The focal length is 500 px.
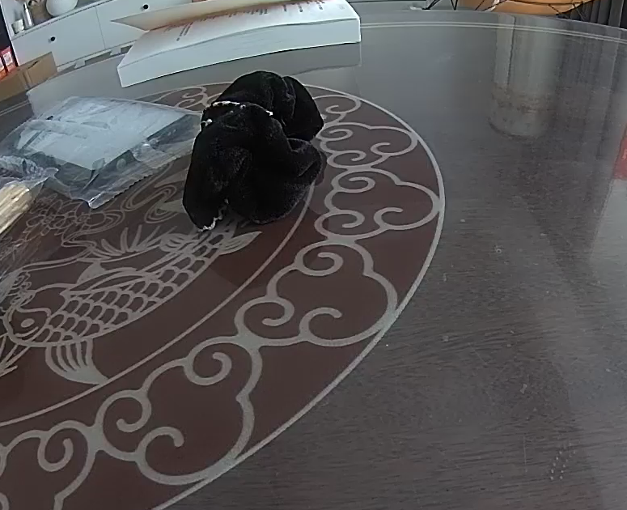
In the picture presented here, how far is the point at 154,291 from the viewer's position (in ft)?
0.608

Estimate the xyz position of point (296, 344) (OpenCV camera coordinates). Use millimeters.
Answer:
(-5, 28, 156)

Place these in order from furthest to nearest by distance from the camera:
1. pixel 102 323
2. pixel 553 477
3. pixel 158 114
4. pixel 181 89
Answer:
pixel 181 89
pixel 158 114
pixel 102 323
pixel 553 477

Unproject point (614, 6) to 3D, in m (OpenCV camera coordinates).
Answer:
(1.358, -1.335, 1.919)

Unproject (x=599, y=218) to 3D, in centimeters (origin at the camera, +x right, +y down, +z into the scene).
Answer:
(12.2, -2.1, 19.2)

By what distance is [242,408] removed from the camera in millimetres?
140

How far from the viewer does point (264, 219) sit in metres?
0.207

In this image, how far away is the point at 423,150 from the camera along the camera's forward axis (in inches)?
9.57

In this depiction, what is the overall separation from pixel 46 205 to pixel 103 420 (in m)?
0.171

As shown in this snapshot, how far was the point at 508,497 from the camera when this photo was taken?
107mm

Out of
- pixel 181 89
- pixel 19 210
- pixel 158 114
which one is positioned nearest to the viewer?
pixel 19 210

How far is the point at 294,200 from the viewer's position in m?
0.205

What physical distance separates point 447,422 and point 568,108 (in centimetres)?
24.7

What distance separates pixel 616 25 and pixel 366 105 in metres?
2.453

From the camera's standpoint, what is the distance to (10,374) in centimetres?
16.6

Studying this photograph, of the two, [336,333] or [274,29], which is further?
[274,29]

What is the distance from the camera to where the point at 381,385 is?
0.458 ft

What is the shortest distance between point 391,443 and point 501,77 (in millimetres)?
293

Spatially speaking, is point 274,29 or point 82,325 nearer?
point 82,325

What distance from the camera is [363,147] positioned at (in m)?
0.251

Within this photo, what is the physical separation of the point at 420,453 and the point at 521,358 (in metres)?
0.046

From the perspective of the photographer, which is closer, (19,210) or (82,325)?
(82,325)

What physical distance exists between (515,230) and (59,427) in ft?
0.603
